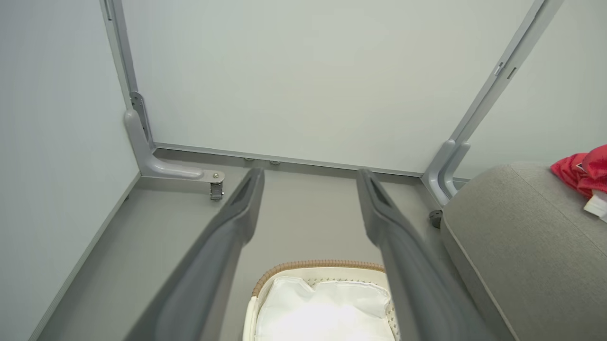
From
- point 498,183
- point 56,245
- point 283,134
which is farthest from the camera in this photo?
point 283,134

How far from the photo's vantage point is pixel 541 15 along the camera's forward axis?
0.57 meters

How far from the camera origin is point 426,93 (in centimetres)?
67.6

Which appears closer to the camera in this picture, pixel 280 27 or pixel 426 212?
pixel 280 27

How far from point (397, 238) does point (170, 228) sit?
655 millimetres

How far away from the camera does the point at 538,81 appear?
0.68 meters

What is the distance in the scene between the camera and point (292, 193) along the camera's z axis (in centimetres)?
76.2

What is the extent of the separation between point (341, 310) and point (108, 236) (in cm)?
56.9

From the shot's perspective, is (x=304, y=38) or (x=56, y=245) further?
(x=304, y=38)

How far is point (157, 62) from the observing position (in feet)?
1.83

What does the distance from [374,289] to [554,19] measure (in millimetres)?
839

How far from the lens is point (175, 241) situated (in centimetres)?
56.2

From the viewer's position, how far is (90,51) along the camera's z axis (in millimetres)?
374

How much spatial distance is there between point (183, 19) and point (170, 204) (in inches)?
18.62

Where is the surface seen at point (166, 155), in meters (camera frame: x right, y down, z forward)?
(-0.458, -0.022, 0.755)

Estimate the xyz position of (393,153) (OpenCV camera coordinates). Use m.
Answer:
(0.310, -0.031, 0.802)

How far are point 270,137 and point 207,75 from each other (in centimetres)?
24.2

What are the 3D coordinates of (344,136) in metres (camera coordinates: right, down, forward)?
(0.130, -0.084, 0.743)

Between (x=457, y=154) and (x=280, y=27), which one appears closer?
(x=280, y=27)

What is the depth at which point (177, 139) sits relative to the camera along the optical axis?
0.70 meters

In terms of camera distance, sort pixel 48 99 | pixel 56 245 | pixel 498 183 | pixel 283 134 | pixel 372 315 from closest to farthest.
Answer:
pixel 48 99
pixel 56 245
pixel 372 315
pixel 498 183
pixel 283 134

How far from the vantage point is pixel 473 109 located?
72.6cm

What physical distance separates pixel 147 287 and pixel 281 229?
33.1 centimetres
